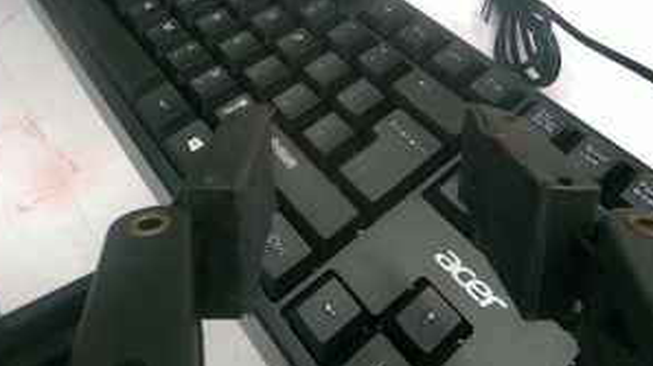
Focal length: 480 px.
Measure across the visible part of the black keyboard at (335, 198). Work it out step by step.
Physical span: about 13.2 cm
Edge pixels: (249, 327), (447, 33)
Apparent span = sqrt((447 - 249)^2 + (327 - 33)^2) = 354 px
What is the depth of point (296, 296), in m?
0.134
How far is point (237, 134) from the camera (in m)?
0.088
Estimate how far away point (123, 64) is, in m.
0.192
